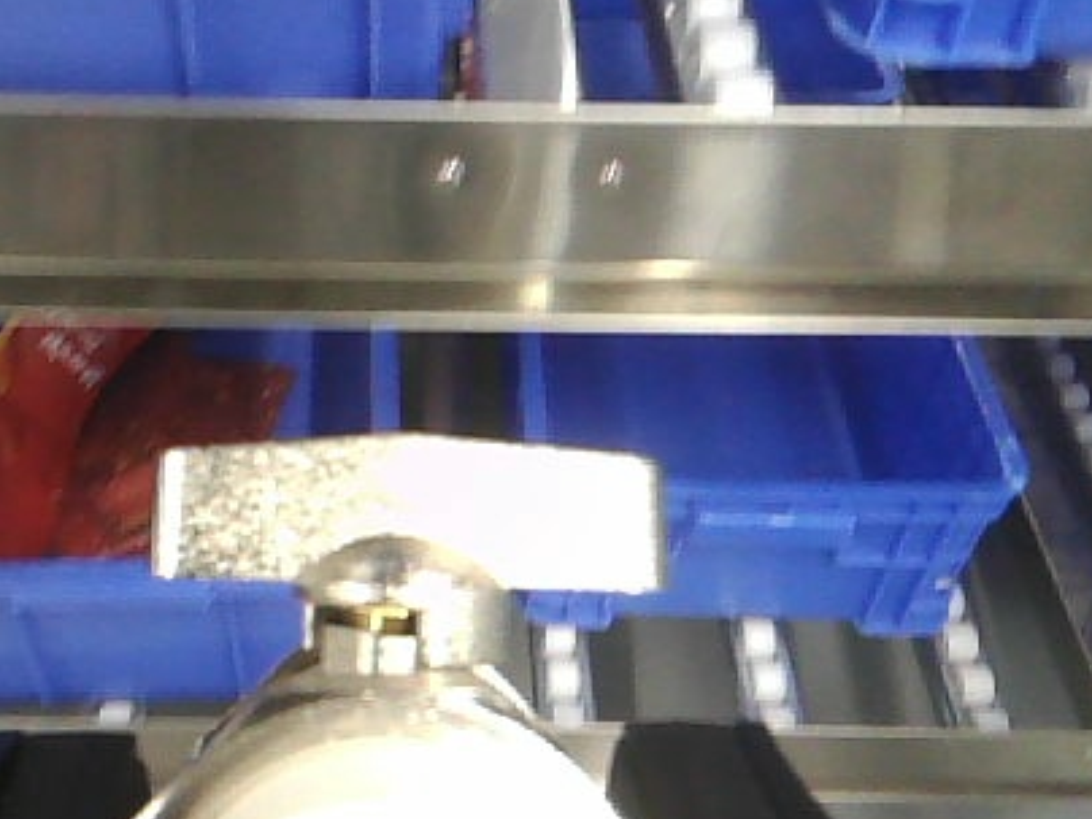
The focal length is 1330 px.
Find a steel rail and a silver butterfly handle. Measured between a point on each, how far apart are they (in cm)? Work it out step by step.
Steel rail: at (387, 198), depth ≈ 50.0 cm
Silver butterfly handle: at (412, 517), depth ≈ 15.3 cm
Offset in the image plane ≈ 9.7 cm
Depth offset = 50.0 − 15.3 = 34.7 cm
Distance = √(offset in the image plane² + depth offset²) = √(9.7² + 34.7²) = 36.0 cm
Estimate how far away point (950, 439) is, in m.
0.94
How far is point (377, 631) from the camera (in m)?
0.14
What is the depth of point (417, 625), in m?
0.14
